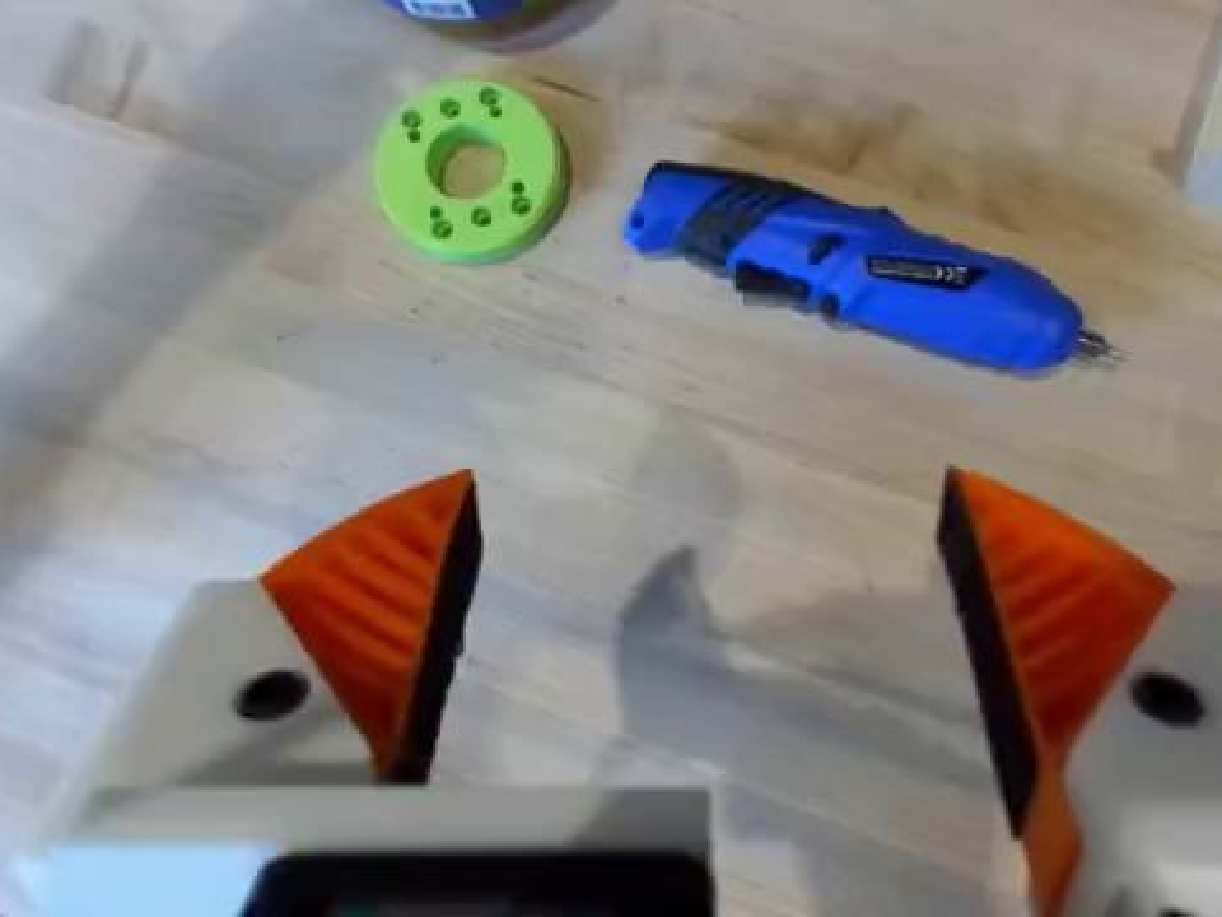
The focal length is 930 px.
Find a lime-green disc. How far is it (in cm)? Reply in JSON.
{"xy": [472, 230], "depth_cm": 43.3}
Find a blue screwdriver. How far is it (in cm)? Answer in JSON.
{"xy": [828, 255], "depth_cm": 40.4}
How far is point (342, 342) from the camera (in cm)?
44.9
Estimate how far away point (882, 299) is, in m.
0.401
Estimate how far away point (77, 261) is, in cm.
46.2
